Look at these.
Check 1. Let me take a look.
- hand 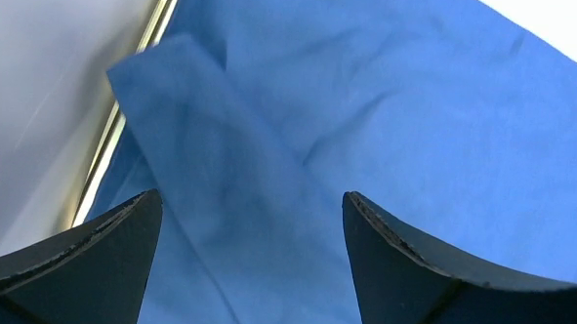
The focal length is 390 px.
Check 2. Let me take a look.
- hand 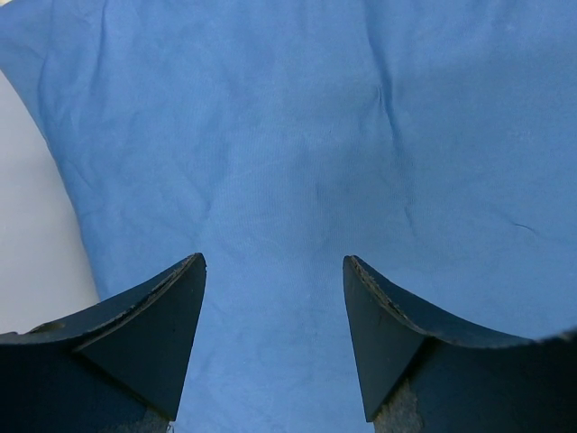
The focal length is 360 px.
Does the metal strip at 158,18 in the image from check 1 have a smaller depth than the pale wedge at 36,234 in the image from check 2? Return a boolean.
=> true
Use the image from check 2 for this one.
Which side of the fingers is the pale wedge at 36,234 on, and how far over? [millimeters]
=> left by 250 mm
